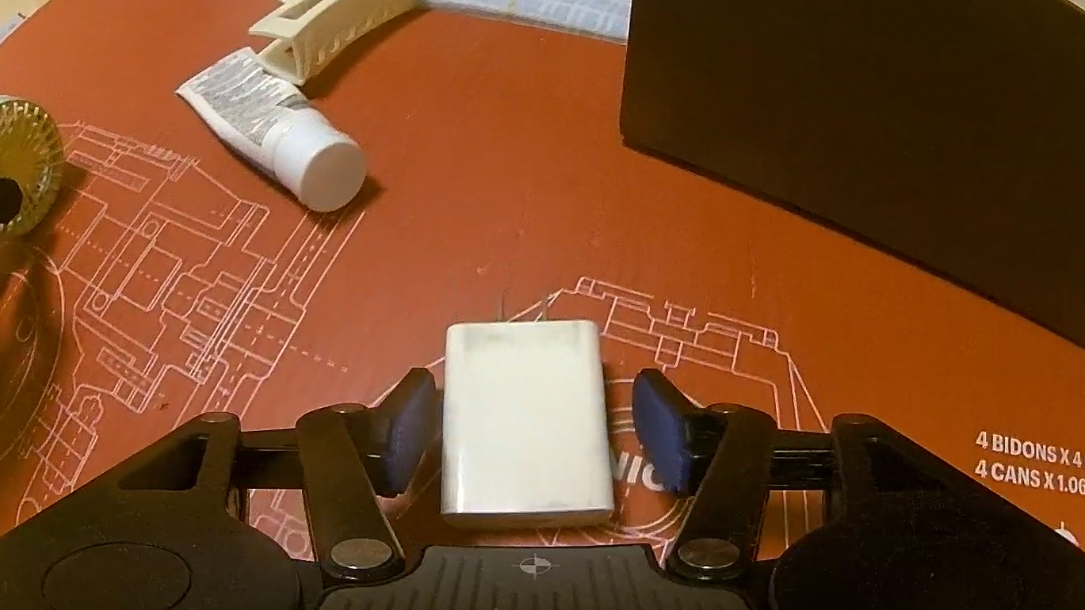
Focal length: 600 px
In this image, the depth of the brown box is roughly 0.151 m.
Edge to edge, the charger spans 0.036 m.
